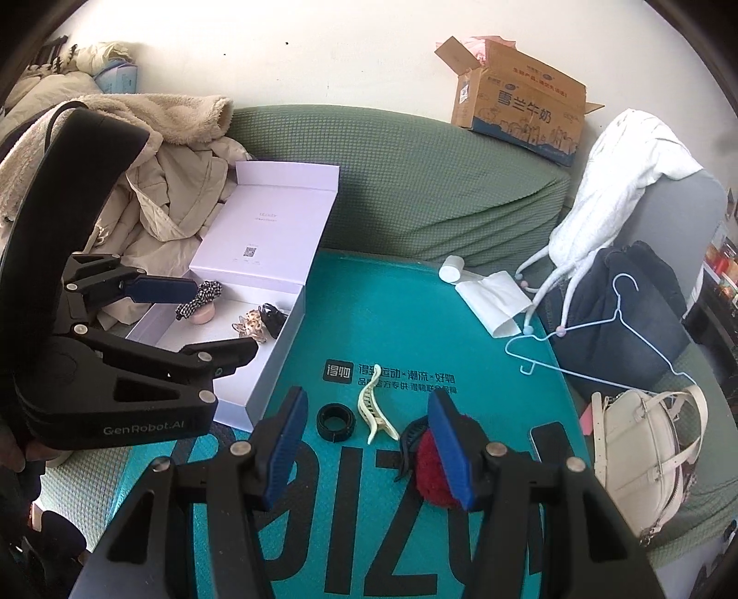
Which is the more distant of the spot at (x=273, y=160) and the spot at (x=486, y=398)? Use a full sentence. In this photo, of the spot at (x=273, y=160) and the spot at (x=486, y=398), the more distant one is the spot at (x=273, y=160).
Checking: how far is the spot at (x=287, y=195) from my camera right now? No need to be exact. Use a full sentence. Relative to the camera, the spot at (x=287, y=195) sits at a depth of 51 cm.
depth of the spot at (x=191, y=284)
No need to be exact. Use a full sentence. The spot at (x=191, y=284) lies at roughly 18 cm from the camera.
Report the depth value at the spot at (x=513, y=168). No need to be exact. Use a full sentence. From where the picture was taken, the spot at (x=513, y=168) is about 51 cm away.
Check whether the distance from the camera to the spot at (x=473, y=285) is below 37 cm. No
